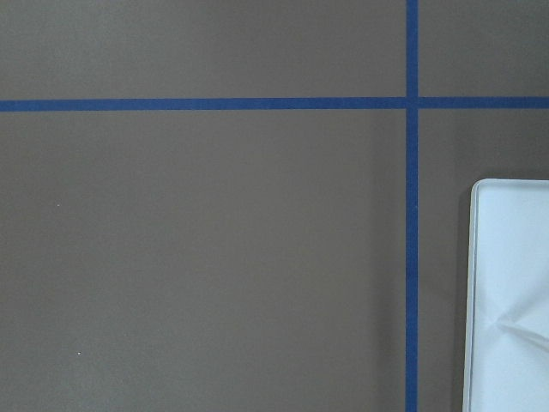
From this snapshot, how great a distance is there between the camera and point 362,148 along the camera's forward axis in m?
0.34

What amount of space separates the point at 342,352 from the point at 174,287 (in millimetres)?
155

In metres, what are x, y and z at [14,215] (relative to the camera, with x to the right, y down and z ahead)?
(-0.233, 0.006, 0.355)

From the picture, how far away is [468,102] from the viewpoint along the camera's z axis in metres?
0.34

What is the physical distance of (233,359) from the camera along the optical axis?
1.133 feet

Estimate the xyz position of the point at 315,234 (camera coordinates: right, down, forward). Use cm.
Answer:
(3.5, 2.3, 34.2)

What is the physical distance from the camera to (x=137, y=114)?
0.35 metres

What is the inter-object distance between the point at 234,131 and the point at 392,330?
217 millimetres

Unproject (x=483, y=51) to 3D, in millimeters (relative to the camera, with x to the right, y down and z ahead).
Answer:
(176, -133, 335)

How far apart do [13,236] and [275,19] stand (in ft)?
0.99

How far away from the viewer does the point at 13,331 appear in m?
0.35

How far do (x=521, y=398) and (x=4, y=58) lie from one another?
537 mm

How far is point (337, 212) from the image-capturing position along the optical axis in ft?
1.12

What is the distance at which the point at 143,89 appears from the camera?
0.35m

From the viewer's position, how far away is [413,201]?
1.109ft

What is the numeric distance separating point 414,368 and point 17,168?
388 millimetres

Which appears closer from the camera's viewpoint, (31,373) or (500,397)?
(500,397)

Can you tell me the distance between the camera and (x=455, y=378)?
33.6 cm

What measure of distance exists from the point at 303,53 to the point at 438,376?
298mm
